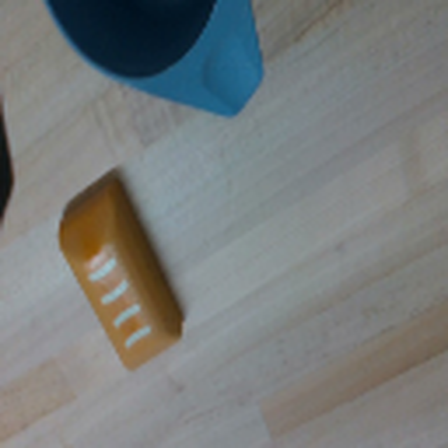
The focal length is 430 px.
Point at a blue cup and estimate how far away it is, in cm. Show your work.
Pixel: (204, 54)
Edges: (85, 57), (260, 57)
Size in the image = 260 − 85 = 175 px
True size ≈ 7.0 cm
Distance from the camera = focal length × true size / size in the image = 430 × 7.0 / 175 = 17.2 cm
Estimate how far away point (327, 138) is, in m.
0.281
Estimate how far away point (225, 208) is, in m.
0.296
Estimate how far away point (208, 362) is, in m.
0.340
